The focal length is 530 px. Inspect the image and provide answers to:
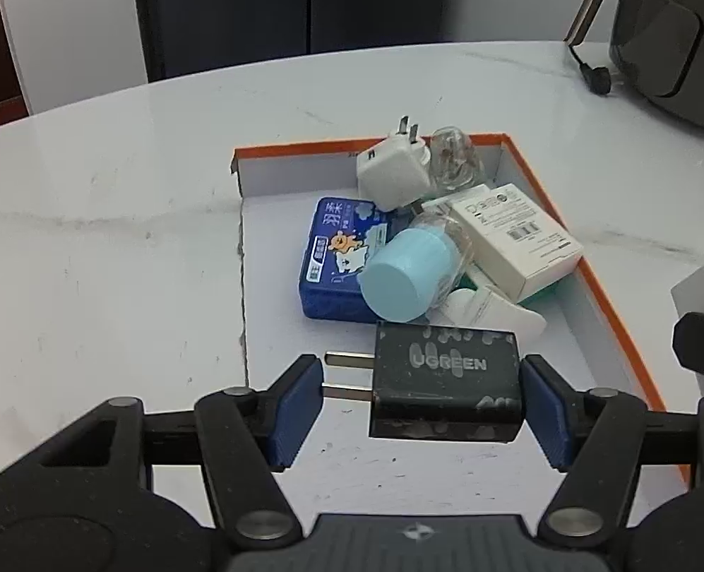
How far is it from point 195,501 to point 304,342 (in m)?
0.124

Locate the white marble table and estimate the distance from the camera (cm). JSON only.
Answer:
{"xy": [72, 224], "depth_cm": 41.3}

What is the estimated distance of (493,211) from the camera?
0.340m

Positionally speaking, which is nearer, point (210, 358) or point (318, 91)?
point (210, 358)

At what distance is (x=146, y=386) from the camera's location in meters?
0.318

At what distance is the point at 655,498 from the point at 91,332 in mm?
384

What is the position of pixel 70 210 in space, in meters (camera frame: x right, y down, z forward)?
(-0.254, -0.063, 0.423)

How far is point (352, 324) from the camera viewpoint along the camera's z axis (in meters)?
0.351

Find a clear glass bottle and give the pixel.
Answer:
[453, 153]

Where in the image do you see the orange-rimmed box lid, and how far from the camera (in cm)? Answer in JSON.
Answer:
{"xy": [618, 335], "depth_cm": 29.5}

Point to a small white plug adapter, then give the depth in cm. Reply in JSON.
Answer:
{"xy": [393, 171], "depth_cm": 34.5}

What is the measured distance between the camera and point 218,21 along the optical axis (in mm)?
1210

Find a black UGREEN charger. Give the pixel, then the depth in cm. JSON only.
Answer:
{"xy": [446, 380], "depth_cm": 14.3}

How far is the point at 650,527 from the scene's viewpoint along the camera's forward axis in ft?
0.177

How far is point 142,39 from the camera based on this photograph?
1156 millimetres

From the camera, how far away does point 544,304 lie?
360 millimetres

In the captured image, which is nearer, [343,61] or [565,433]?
[565,433]

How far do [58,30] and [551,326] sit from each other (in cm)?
128.2

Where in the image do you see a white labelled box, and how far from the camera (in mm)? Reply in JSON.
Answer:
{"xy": [517, 238], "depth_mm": 324}

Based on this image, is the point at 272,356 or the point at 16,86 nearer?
the point at 272,356

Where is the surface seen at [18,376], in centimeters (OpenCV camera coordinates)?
(-23.8, 6.6, 31.6)

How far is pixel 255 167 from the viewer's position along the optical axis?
0.408 metres

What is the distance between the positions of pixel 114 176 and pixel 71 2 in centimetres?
91.2
